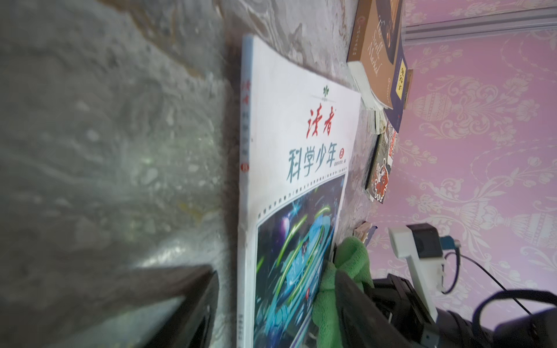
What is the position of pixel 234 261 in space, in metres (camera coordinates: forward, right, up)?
(0.109, -0.023, -0.047)

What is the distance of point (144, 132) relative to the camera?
60mm

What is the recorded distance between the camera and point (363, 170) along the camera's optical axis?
0.41 m

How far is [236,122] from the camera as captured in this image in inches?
3.59

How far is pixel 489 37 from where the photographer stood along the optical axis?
21.10 inches

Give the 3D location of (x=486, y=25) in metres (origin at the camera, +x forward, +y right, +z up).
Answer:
(0.522, 0.565, 0.367)

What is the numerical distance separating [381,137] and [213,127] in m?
0.50

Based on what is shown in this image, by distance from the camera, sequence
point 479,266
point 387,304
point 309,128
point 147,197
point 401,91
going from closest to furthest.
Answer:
1. point 147,197
2. point 309,128
3. point 387,304
4. point 401,91
5. point 479,266

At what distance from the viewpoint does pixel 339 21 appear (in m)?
0.17

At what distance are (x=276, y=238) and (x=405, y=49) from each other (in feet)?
2.58

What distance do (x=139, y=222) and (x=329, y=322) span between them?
0.831 ft

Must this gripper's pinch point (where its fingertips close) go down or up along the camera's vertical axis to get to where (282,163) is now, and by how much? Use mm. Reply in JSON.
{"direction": "up", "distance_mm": 55}

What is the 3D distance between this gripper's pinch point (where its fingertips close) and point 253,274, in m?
0.03

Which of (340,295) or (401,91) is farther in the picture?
(401,91)

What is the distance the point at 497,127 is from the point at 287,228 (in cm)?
73.3

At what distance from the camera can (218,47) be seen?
0.08m

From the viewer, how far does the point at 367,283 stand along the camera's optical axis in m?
0.25

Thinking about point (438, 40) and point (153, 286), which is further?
point (438, 40)

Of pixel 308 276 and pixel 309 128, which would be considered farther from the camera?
pixel 308 276

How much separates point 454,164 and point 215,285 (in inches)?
29.70

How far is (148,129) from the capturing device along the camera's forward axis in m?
0.06

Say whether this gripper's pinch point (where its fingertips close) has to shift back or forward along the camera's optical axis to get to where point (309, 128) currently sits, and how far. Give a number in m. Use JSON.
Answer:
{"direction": "forward", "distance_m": 0.048}

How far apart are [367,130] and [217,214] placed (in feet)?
1.12

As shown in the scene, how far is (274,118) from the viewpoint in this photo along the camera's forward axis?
0.11 meters

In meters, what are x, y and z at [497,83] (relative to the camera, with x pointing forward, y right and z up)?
(0.532, 0.605, 0.225)

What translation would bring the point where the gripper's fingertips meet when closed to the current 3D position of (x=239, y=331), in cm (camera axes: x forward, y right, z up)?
(2.2, -2.2, -4.1)

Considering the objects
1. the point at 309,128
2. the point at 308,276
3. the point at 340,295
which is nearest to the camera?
the point at 340,295
